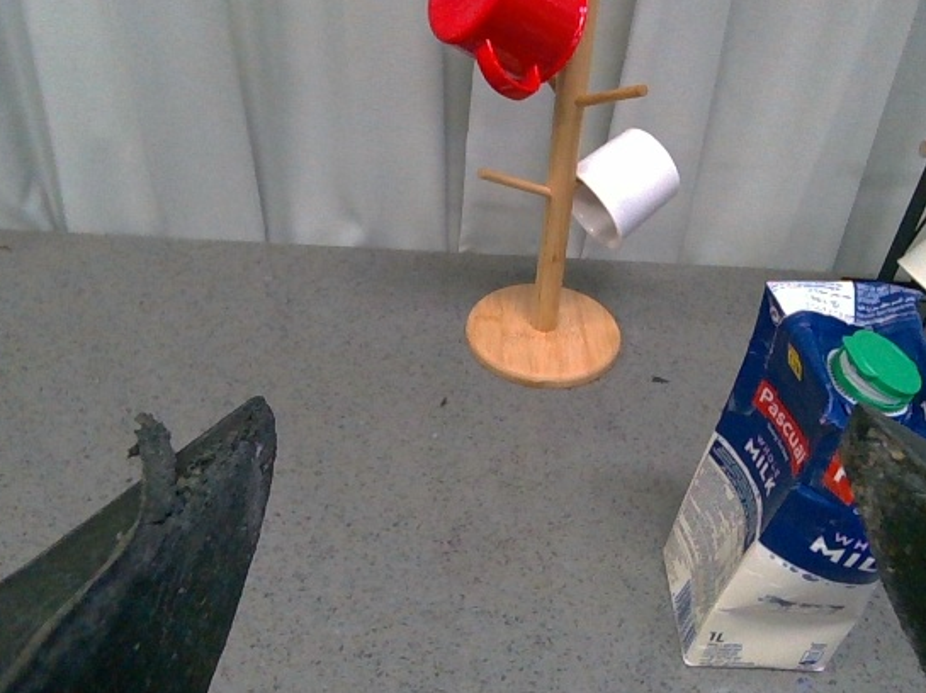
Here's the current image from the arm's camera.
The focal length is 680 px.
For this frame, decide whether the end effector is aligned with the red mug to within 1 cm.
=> No.
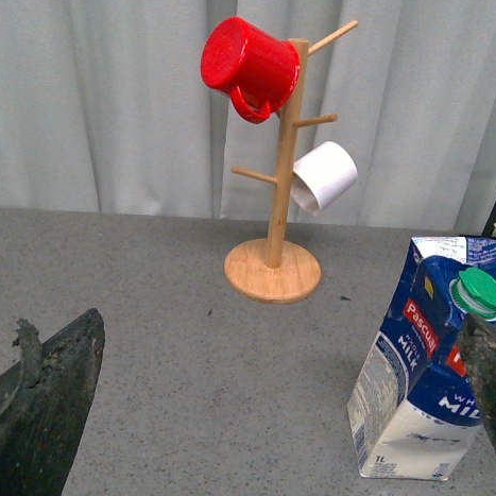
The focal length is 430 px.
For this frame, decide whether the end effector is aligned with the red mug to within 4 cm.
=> Yes.
